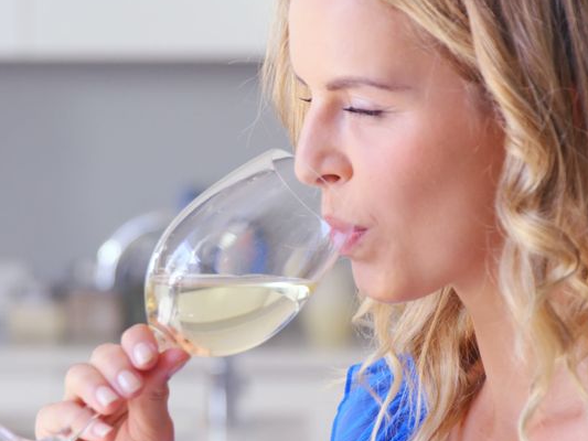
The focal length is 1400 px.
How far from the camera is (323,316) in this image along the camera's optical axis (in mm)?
3904

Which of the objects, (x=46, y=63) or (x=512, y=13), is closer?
(x=512, y=13)

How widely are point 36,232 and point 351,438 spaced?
320 cm

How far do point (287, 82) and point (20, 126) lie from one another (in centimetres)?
324

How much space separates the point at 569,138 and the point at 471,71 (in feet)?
0.31

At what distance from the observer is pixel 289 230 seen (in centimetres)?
111

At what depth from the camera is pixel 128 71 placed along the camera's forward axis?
173 inches

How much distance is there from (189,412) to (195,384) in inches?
40.9

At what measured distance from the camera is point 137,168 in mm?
4410

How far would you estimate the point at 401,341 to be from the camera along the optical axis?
136 centimetres

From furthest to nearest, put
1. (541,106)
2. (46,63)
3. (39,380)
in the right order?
(46,63)
(39,380)
(541,106)

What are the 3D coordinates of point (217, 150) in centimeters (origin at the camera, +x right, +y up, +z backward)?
(-24, 22, -437)

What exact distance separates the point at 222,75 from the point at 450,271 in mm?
3285

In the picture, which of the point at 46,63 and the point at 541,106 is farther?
the point at 46,63

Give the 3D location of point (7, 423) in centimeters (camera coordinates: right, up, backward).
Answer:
(-52, -37, -253)

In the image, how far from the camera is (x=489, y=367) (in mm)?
1246

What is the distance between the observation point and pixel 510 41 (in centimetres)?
106

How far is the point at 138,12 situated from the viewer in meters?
3.96

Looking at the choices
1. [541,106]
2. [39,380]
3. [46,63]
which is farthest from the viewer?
[46,63]

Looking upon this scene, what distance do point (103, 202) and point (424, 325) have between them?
3.16 metres

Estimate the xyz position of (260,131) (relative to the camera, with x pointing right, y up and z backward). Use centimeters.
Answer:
(-10, 27, -434)

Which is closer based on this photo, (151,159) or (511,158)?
(511,158)

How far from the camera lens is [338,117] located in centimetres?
105
